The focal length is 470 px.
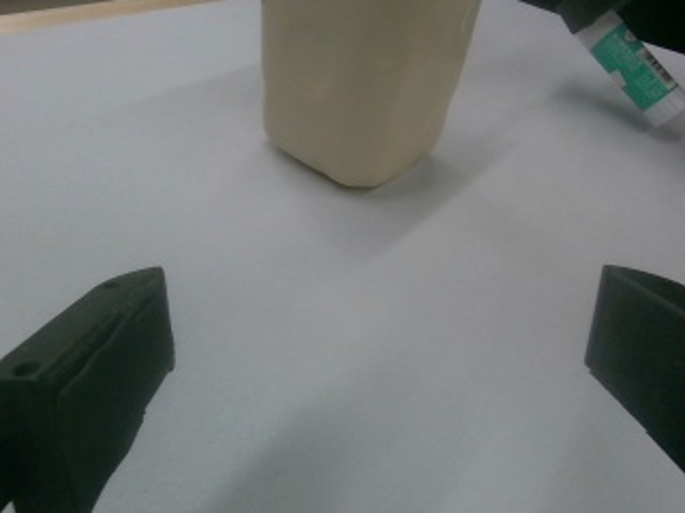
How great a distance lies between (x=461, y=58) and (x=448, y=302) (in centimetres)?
12.1

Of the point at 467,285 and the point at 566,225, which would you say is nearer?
the point at 467,285

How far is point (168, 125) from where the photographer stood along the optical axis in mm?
264

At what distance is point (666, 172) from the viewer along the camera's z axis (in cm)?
29.5

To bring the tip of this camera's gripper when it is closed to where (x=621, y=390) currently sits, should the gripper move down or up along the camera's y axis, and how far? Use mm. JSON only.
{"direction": "down", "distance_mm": 17}

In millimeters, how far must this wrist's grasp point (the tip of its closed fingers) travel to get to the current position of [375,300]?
78

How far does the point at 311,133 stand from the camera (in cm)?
22.5

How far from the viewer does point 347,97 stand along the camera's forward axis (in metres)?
0.199

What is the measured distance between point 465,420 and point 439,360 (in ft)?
0.078

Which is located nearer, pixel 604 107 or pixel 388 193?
pixel 388 193

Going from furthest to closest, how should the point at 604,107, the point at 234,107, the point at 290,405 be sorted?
the point at 604,107 > the point at 234,107 > the point at 290,405

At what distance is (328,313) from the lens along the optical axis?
18.3cm

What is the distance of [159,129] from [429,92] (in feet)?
0.492

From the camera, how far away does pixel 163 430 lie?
143 mm

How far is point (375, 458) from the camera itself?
145 mm

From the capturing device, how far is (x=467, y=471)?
146 mm

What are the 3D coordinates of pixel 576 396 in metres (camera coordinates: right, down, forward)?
(0.085, 0.051, 0.170)

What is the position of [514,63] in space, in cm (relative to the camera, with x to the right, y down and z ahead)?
(14.6, -16.5, 39.6)

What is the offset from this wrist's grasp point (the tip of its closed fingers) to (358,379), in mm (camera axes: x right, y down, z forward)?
(-2, 36, 51)

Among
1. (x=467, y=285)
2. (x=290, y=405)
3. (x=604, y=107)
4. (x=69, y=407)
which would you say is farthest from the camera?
(x=604, y=107)

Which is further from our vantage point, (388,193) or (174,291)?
(388,193)

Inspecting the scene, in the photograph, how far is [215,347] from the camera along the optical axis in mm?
166

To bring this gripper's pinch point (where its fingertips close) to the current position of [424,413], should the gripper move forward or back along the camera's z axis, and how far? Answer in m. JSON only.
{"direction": "forward", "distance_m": 0.045}

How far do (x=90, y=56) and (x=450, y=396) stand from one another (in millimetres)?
318

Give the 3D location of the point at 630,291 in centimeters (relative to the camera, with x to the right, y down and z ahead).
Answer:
(5.1, 0.6, 8.3)

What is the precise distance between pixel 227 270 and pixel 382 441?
91 mm

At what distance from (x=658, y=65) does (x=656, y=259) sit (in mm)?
157
